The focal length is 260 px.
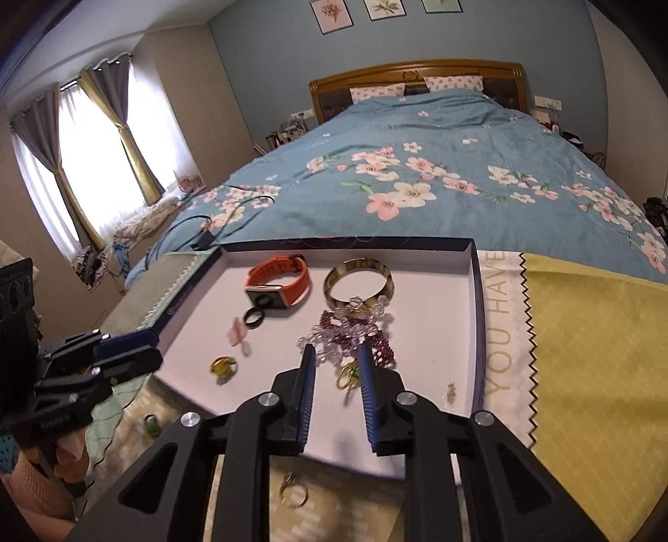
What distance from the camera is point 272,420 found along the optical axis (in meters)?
0.070

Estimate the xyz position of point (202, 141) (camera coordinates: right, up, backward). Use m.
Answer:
(-1.278, 1.420, -1.921)

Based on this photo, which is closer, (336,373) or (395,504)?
(395,504)

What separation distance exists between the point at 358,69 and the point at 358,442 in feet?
7.758

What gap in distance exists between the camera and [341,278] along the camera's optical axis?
24.2 centimetres

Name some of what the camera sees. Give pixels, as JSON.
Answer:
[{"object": "black cable", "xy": [200, 233]}, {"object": "gold ring", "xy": [294, 491]}, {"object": "yellow cloth", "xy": [585, 355]}]

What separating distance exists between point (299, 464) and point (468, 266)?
203mm

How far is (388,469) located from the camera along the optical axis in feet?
0.385

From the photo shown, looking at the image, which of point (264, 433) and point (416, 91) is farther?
point (416, 91)

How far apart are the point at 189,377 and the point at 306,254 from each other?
0.173 meters

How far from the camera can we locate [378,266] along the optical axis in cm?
23.5

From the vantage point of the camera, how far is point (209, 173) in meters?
2.106

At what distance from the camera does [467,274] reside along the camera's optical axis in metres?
0.205

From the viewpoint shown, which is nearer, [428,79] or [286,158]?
[286,158]

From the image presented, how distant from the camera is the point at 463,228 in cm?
36.3

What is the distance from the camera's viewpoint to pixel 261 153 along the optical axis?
2.511 m

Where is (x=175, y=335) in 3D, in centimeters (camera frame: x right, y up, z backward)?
(-18.2, -5.3, -24.9)

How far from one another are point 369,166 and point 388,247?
43.5 centimetres
